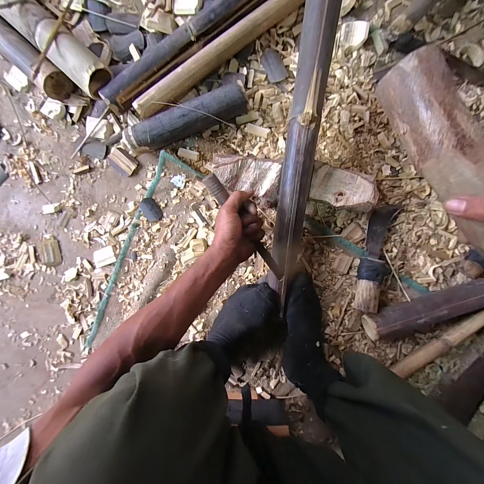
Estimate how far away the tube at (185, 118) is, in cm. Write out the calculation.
Edge pixels: (127, 145), (246, 95)
Real size across the line of sight ≈ 27.2 cm
Apparent size = √((246 - 127)² + (145 - 95)²) = 129 px
Focal length ≈ 220 px
Depth = focal length × real size / apparent size = 220 × 27.2 / 129 = 46.4 cm
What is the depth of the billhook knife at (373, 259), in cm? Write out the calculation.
Edge pixels: (385, 205), (364, 314)
Real size across the line of sight ≈ 23.7 cm
Apparent size = √((385 - 364)² + (314 - 205)²) = 111 px
Depth = focal length × real size / apparent size = 220 × 23.7 / 111 = 47.0 cm
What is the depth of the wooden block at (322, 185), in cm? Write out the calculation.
Edge pixels: (218, 178), (378, 191)
Real size across the line of sight ≈ 33.4 cm
Apparent size = √((378 - 218)² + (191 - 178)²) = 161 px
Depth = focal length × real size / apparent size = 220 × 33.4 / 161 = 45.6 cm
